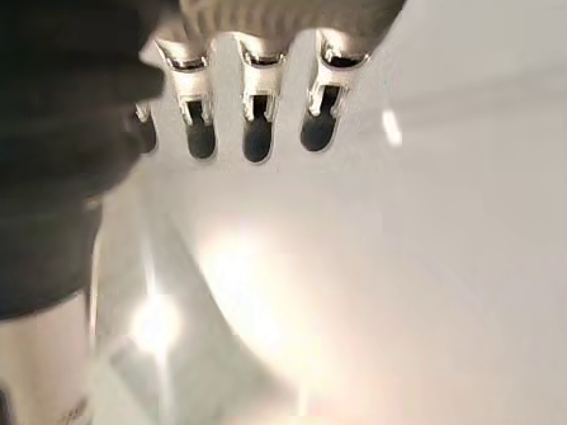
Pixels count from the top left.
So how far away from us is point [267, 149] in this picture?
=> ~19.0 centimetres
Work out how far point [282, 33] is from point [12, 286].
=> ~7.9 centimetres
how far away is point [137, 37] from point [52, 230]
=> ~3.6 centimetres
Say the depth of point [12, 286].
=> ~6.5 centimetres
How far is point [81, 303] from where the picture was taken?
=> ~7.9 centimetres
